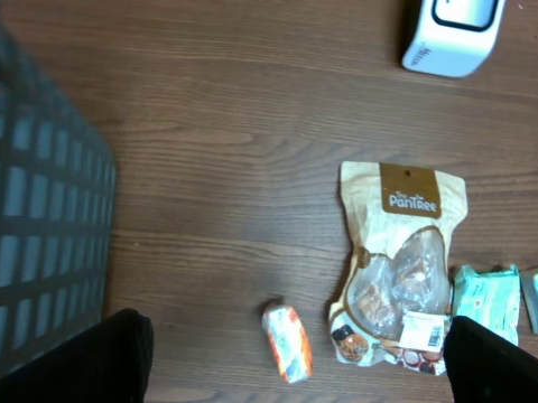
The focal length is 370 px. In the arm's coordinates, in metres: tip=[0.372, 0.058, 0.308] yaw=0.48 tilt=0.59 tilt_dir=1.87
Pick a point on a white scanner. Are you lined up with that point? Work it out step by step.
White scanner: pixel (453, 43)
Spot straight below the gripper: (261, 267)
Offset right in the picture: about 0.202 m
Offset up in the picture: about 0.244 m
Picture right, in the arm's axes = (cos(yaw), sin(yaw)) = (cos(0.48), sin(0.48)) = (0.887, 0.462)
Picture up, in the arm's axes = (-sin(yaw), cos(yaw)) = (-0.462, 0.887)
Move = offset right * picture right + offset up * picture up = 0.202 * (0.887, 0.462) + 0.244 * (-0.462, 0.887) = (0.066, 0.310) m
Target = tip + move = (0.372, 0.058) + (0.066, 0.310) = (0.438, 0.368) m
Length of the move = sqrt(0.066^2 + 0.310^2) = 0.317 m
Lined up (within 0.02 m)? 0.317 >= 0.02, so no
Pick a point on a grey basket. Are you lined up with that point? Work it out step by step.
Grey basket: pixel (27, 163)
Spot straight below the gripper: (261, 267)
Offset right in the picture: about -0.133 m
Offset up in the picture: about 0.065 m
Picture right, in the arm's axes = (cos(yaw), sin(yaw)) = (cos(0.48), sin(0.48)) = (0.887, 0.462)
Picture up, in the arm's axes = (-sin(yaw), cos(yaw)) = (-0.462, 0.887)
Move = offset right * picture right + offset up * picture up = -0.133 * (0.887, 0.462) + 0.065 * (-0.462, 0.887) = (-0.148, -0.004) m
Target = tip + move = (0.372, 0.058) + (-0.148, -0.004) = (0.224, 0.054) m
Length of the move = sqrt((-0.148)^2 + (-0.004)^2) = 0.148 m
Lined up (within 0.02 m)? 0.148 >= 0.02, so no
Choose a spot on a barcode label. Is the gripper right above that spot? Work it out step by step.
Barcode label: pixel (423, 334)
Spot straight below the gripper: (261, 267)
Offset right in the picture: about 0.171 m
Offset up in the picture: about -0.069 m
Picture right, in the arm's axes = (cos(yaw), sin(yaw)) = (cos(0.48), sin(0.48)) = (0.887, 0.462)
Picture up, in the arm's axes = (-sin(yaw), cos(yaw)) = (-0.462, 0.887)
Move = offset right * picture right + offset up * picture up = 0.171 * (0.887, 0.462) + (-0.069) * (-0.462, 0.887) = (0.184, 0.018) m
Target = tip + move = (0.372, 0.058) + (0.184, 0.018) = (0.556, 0.076) m
Length of the move = sqrt(0.184^2 + 0.018^2) = 0.185 m
Lined up (within 0.02 m)? 0.185 >= 0.02, so no
